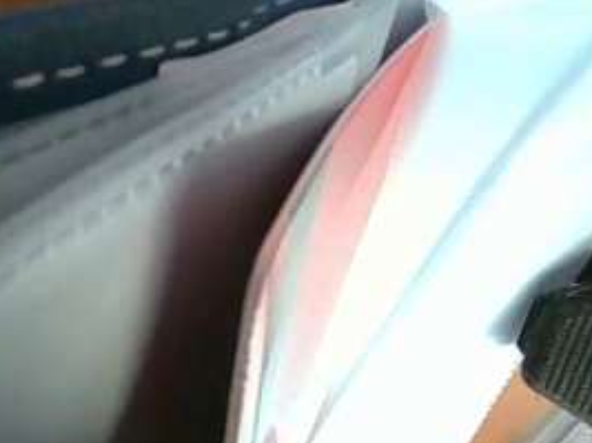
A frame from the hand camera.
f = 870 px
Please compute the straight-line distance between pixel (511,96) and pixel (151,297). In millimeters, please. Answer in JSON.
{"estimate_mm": 55}
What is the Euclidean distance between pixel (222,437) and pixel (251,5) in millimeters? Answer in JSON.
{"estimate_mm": 50}
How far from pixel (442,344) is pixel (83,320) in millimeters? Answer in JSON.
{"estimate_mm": 79}
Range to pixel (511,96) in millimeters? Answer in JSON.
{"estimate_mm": 108}
